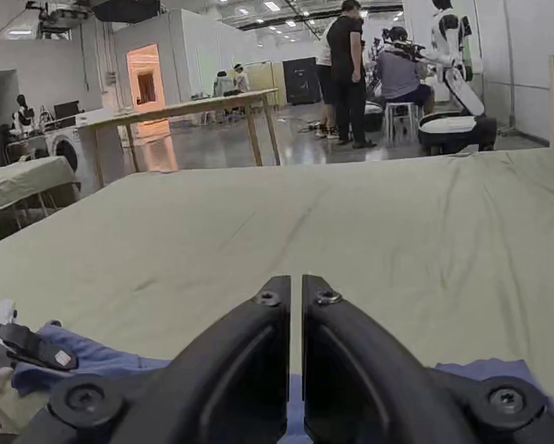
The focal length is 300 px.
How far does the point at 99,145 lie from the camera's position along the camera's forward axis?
2476 mm

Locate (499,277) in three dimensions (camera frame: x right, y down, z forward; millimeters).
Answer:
(358, 111, 398)

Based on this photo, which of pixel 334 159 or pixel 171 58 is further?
pixel 171 58

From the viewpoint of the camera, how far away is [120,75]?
22.309 feet

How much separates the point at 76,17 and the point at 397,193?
8.338 metres

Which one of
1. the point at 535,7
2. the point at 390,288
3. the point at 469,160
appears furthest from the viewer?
the point at 535,7

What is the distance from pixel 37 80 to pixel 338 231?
8.097 metres

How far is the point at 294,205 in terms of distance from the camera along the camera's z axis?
821 millimetres

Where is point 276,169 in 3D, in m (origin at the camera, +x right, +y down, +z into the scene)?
(-0.004, -0.208, 1.175)

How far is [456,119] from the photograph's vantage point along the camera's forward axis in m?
2.092

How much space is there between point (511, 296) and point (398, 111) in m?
3.121

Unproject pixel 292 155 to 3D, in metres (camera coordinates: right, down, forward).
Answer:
(0.173, -0.739, 3.278)

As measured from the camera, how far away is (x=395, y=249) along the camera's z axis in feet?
1.792

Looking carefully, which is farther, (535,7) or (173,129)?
(173,129)

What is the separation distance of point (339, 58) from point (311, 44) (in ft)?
17.853

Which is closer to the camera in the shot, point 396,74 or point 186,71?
point 396,74

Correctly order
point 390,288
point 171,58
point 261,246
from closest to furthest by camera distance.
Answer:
point 390,288
point 261,246
point 171,58

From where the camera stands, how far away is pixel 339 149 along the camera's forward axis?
320.8 cm

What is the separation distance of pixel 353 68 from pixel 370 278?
2.718 metres

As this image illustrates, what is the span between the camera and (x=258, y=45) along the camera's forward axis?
7.247 meters

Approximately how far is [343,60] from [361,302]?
281.3 centimetres

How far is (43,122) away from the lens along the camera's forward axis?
8.307 ft

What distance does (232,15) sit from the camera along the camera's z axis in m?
7.102
